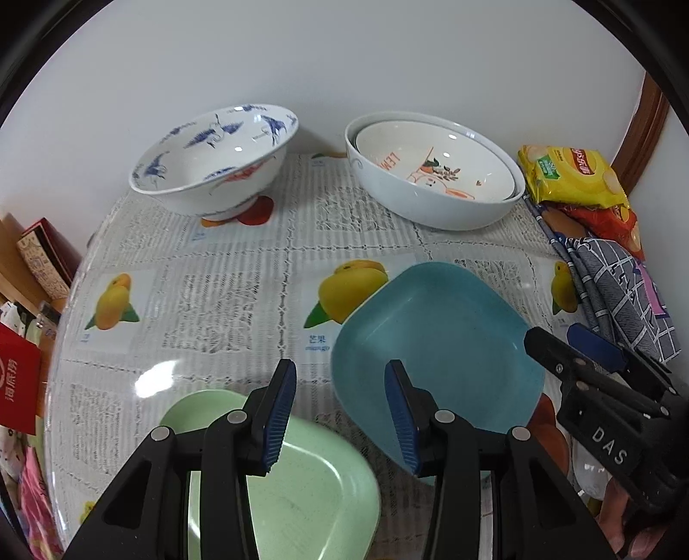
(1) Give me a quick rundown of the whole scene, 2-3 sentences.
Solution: Several bowls and dishes sit on a table covered with a print of text and yellow fruit, against a pale wall. Snack packets and a patterned cloth are on the right. Black gripper fingers reach in from the bottom, and another black device labelled DAS is at the right edge.
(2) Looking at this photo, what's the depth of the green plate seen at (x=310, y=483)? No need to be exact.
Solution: 13cm.
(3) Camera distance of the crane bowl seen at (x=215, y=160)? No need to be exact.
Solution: 27cm.
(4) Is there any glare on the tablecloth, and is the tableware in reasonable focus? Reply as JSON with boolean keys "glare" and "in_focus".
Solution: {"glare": true, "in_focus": true}
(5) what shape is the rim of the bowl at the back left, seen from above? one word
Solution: round
